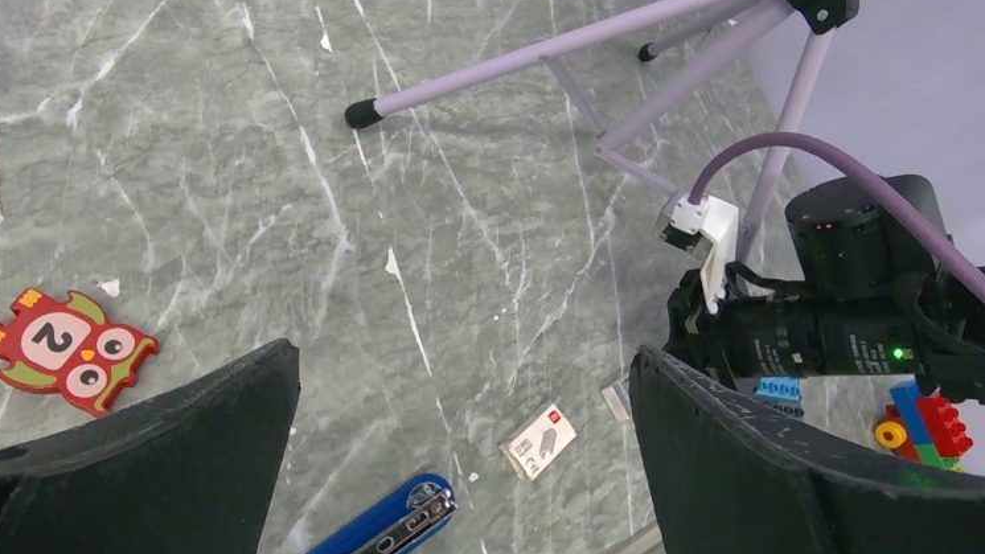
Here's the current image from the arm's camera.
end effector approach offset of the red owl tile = 0.078 m
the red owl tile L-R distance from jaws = 0.213 m to the left
